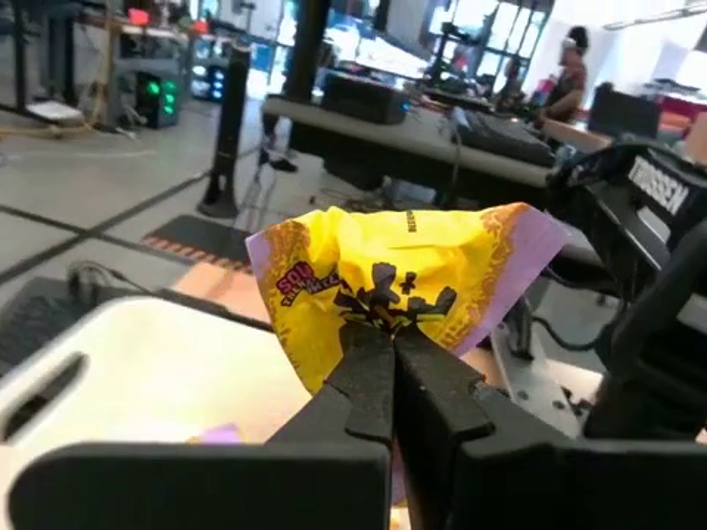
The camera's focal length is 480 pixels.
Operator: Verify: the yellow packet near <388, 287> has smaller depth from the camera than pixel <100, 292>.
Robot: yes
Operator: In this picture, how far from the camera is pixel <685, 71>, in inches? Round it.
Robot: Close to 143 in.
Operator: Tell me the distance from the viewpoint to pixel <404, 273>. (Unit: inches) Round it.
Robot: The camera is 4 in from pixel <404, 273>.
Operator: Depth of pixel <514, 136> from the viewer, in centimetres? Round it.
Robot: I'd estimate 70 cm.
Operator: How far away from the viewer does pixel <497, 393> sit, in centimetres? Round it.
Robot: Looks like 7 cm.
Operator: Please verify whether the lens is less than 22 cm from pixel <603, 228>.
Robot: no
